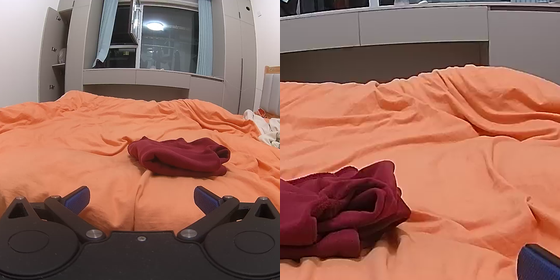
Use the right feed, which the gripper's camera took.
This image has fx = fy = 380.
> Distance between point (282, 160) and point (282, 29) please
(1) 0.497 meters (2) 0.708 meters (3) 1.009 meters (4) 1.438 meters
4
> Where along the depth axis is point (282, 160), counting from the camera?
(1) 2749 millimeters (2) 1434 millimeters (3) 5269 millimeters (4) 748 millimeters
4
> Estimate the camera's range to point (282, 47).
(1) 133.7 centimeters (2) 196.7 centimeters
2
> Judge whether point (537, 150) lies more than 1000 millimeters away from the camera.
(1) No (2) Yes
1
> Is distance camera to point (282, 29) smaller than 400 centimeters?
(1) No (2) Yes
2
